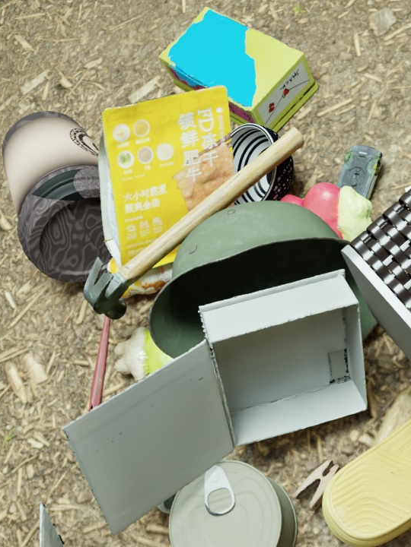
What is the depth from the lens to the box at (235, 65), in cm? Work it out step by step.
Edge pixels: (183, 33), (301, 106)
True size parallel to the image plane ≈ 21.0 cm
Apparent size = √((301 − 183)² + (106 − 33)²) = 139 px
Focal length ≈ 700 px
Distance = focal length × true size / apparent size = 700 × 21.0 / 139 = 105.8 cm
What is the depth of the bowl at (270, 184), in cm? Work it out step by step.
Edge pixels: (257, 123), (257, 201)
True size parallel to the image plane ≈ 10.6 cm
Apparent size = 201 − 123 = 78 px
Distance = focal length × true size / apparent size = 700 × 10.6 / 78 = 95.1 cm
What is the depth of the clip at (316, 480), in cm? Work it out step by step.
Edge pixels: (338, 464), (309, 509)
True size parallel to the image plane ≈ 6.0 cm
Apparent size = √((338 − 309)² + (509 − 464)²) = 54 px
Distance = focal length × true size / apparent size = 700 × 6.0 / 54 = 77.8 cm
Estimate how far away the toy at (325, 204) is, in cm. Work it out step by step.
Edge pixels: (286, 195), (355, 238)
True size parallel to the image plane ≈ 10.4 cm
Apparent size = √((355 − 286)² + (238 − 195)²) = 81 px
Distance = focal length × true size / apparent size = 700 × 10.4 / 81 = 89.9 cm
